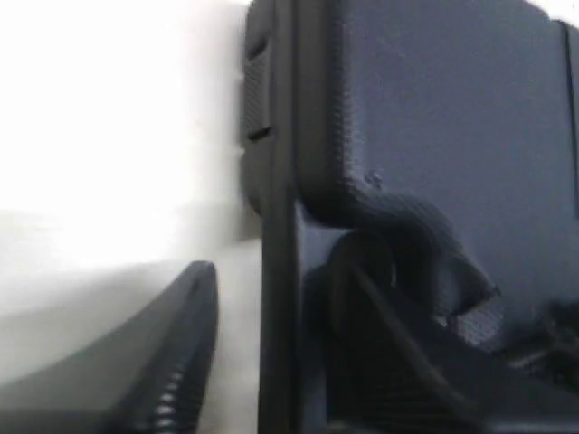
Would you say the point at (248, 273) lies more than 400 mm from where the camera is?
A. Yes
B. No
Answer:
B
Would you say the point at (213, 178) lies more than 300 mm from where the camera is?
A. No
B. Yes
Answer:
A
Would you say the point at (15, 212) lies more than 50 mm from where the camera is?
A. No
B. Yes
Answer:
B
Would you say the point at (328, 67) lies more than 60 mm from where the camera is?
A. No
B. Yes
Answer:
B
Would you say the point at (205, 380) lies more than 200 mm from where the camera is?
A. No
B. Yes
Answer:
A
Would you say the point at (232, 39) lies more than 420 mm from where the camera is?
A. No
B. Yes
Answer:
A
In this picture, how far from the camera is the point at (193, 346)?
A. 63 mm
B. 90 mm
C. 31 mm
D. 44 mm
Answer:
B
